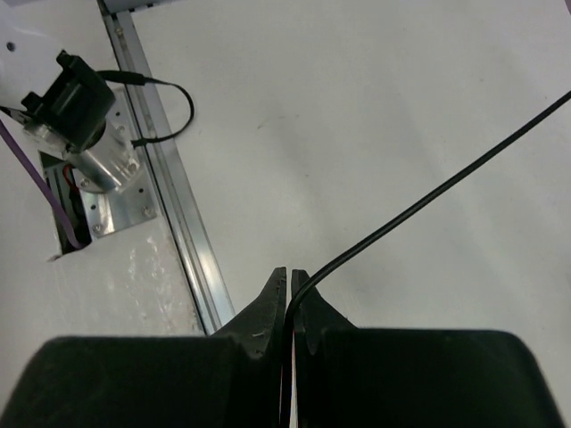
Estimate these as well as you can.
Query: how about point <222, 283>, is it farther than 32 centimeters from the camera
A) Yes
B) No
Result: A) Yes
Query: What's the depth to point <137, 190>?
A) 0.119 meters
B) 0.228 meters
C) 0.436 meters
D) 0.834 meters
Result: C) 0.436 meters
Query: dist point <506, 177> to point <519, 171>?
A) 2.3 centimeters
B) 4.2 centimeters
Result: A) 2.3 centimeters
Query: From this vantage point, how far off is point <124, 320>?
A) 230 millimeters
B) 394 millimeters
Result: B) 394 millimeters
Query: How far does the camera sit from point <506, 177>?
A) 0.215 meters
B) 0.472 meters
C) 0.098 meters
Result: B) 0.472 meters
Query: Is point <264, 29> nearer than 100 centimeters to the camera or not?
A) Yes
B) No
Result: A) Yes
